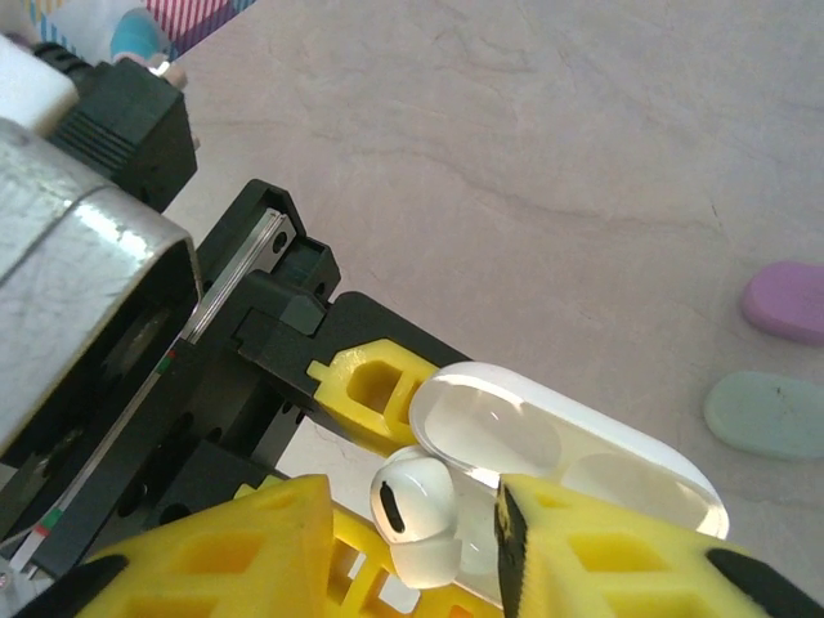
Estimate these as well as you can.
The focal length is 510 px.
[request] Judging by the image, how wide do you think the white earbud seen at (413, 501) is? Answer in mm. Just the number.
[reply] 16
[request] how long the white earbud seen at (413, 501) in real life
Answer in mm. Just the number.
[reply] 25
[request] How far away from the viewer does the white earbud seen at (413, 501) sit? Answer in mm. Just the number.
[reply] 92
